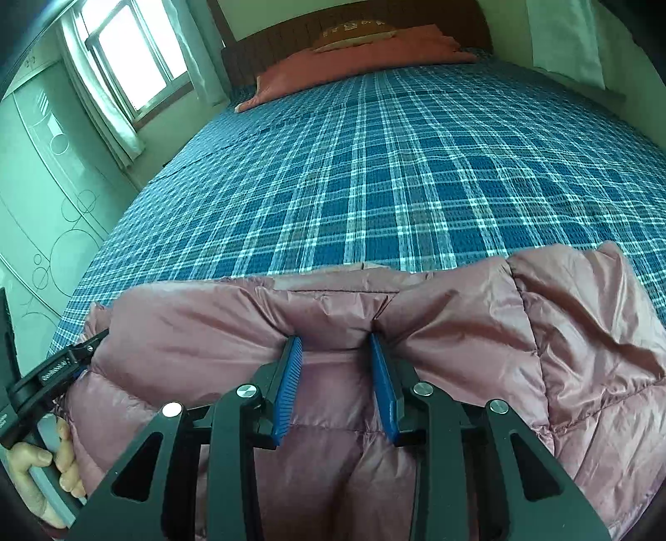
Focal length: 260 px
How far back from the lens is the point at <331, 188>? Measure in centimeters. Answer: 29.0
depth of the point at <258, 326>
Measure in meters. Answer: 0.129
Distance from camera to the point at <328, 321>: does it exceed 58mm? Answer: yep
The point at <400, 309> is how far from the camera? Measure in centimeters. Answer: 11.9
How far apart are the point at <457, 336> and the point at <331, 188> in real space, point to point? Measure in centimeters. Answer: 23.4
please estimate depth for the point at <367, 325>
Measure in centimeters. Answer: 12.1
